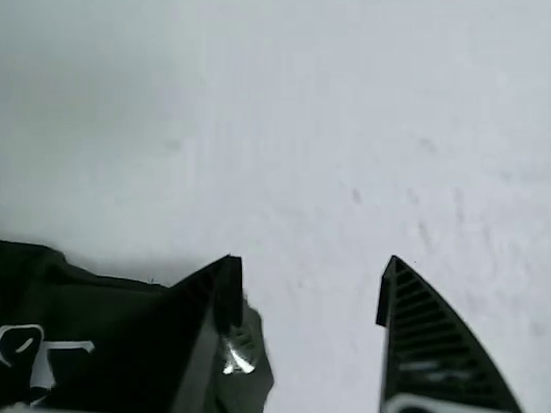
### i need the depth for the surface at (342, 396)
About 25.6 cm.

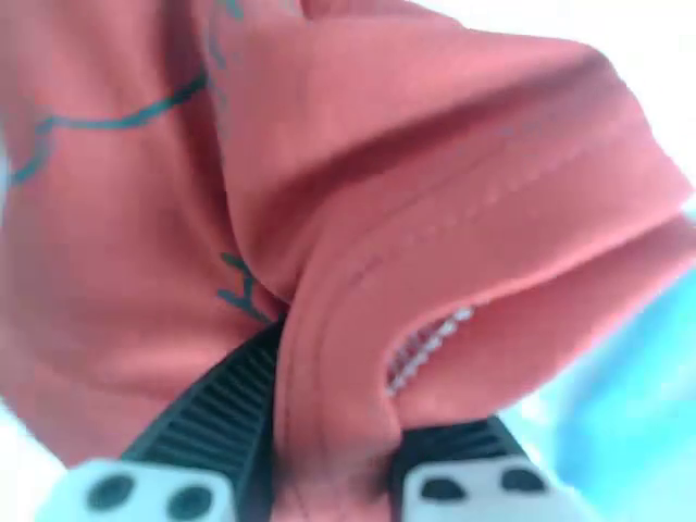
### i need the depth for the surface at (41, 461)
About 19.0 cm.

